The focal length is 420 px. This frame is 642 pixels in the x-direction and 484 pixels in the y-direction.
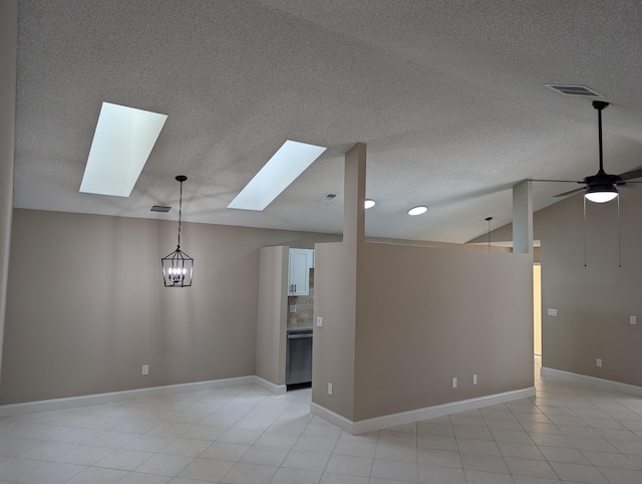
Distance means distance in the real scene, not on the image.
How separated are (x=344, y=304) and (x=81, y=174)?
10.1 ft

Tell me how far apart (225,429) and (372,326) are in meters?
1.91

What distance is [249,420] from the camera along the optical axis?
4.73 metres

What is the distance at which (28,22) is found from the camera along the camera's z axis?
246 cm

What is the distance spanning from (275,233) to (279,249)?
816 mm

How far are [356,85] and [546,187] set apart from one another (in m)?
4.41

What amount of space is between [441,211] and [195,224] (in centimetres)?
395

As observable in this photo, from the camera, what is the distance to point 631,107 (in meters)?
3.10

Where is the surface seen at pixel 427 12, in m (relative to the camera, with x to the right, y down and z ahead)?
(0.57, -1.23, 2.24)

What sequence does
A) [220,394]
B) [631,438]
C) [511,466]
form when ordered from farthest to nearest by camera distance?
[220,394] → [631,438] → [511,466]

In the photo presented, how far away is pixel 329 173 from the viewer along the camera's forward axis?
508 cm

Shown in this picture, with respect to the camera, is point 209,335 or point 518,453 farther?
point 209,335

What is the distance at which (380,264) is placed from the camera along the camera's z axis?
4641mm

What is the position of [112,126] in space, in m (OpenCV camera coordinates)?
(-2.05, -1.14, 4.12)

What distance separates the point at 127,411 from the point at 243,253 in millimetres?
2573

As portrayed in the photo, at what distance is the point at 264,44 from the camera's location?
2906 millimetres

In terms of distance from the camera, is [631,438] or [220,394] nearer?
[631,438]

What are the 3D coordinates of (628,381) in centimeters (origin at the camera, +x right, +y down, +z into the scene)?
(449, 203, 611)

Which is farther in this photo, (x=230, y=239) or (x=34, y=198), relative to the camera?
(x=230, y=239)

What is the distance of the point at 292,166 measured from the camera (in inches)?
201

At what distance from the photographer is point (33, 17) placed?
244 centimetres

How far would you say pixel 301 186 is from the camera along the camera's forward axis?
208 inches

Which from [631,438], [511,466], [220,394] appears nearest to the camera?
[511,466]
